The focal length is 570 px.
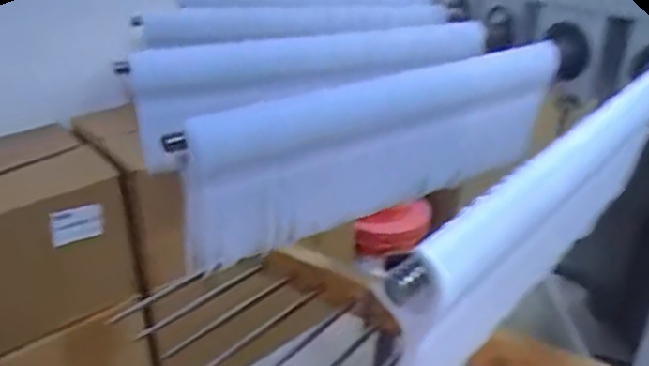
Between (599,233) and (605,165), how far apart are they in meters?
0.32

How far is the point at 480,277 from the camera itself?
0.517 feet

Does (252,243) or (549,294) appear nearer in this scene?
(252,243)

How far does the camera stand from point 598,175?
0.22m

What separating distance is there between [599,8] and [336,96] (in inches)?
6.54

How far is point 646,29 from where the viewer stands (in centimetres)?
28.6

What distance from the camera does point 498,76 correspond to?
294 millimetres

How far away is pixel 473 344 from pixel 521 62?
0.546 ft

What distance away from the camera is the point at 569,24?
0.32 meters

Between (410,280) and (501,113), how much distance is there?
0.637 feet

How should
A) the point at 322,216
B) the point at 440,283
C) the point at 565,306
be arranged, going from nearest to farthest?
the point at 440,283, the point at 322,216, the point at 565,306

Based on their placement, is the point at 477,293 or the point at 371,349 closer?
the point at 477,293

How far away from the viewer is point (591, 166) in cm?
20.9

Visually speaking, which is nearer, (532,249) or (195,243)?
(532,249)

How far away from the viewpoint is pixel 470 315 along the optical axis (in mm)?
170

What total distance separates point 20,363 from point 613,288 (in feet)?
3.19

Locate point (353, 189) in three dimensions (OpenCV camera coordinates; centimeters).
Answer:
(1.4, 0.3, 27.4)

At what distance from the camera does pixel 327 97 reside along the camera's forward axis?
0.764ft

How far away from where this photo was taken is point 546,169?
181mm

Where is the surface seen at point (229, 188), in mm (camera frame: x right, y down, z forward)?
(-38, 2, 227)

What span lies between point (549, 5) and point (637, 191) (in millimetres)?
224

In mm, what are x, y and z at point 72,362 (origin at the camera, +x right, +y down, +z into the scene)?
(-453, 323, 1033)

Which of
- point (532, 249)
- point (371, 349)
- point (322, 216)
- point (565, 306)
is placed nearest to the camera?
point (532, 249)
